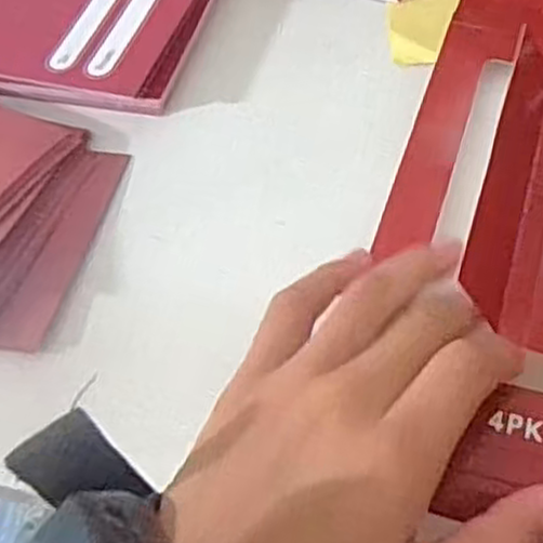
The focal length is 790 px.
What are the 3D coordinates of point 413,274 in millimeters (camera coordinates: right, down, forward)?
(43, 0, 237)

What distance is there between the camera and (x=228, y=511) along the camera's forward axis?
0.690ft

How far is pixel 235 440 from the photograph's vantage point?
222mm

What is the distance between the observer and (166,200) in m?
0.34

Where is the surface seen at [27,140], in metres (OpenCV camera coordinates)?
(-0.104, -0.058, 0.354)

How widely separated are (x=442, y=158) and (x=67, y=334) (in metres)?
0.16

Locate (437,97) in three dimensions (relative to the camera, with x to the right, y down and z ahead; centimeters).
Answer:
(6.8, -7.2, 31.4)

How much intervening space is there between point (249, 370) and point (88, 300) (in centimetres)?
10.5

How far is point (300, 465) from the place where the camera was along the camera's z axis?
206 millimetres

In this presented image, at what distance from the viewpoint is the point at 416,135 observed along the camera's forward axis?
0.31m

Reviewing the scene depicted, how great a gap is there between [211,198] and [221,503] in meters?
0.15

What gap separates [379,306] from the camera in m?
0.23

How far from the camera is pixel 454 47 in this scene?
33.0 centimetres

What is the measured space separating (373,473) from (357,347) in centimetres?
3.8

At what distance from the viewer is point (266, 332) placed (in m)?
0.24

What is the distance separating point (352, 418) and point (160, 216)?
0.15 meters

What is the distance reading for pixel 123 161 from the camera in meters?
0.35
